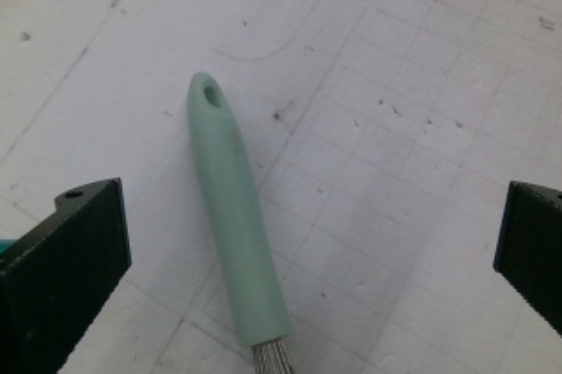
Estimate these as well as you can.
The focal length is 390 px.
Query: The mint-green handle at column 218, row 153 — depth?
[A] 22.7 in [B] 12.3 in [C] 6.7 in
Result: C
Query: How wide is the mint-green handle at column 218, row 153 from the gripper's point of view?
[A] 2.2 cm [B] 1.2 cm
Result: A
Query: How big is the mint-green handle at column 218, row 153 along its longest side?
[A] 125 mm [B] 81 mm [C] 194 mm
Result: A
